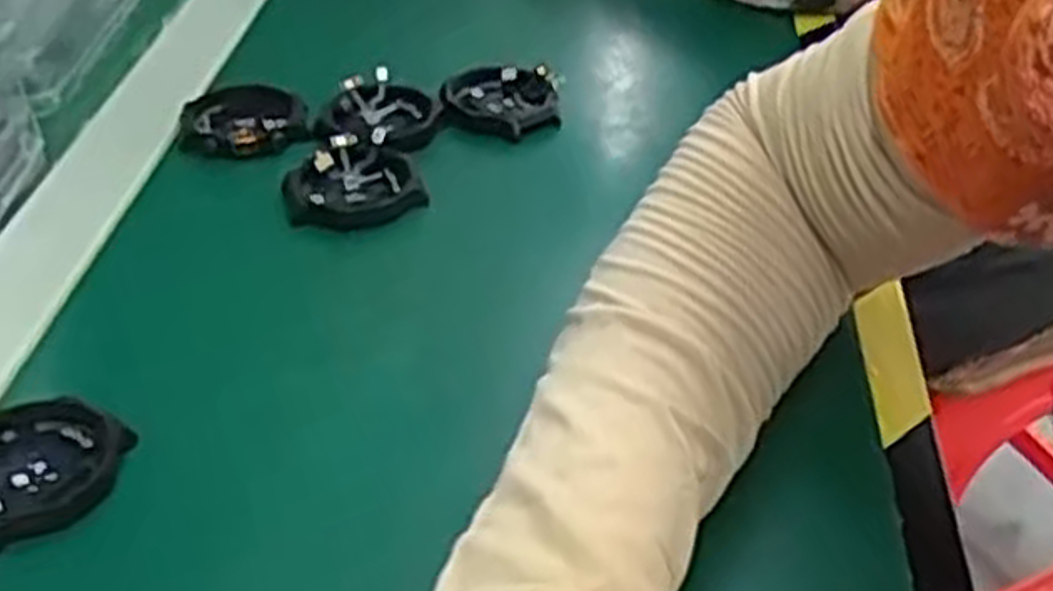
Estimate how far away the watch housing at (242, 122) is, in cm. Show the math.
Opposite edges: (179, 123), (309, 123)
True size ≈ 5.6 cm
Size in pixels = 309 - 179 = 130 px
Focal length ≈ 1210 px
Depth = focal length × true size / size in pixels = 1210 × 5.6 / 130 = 52.1 cm
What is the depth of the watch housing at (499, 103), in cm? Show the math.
Opposite edges: (440, 101), (558, 97)
True size ≈ 5.3 cm
Size in pixels = √((558 - 440)² + (101 - 97)²) = 118 px
Depth = focal length × true size / size in pixels = 1210 × 5.3 / 118 = 54.3 cm
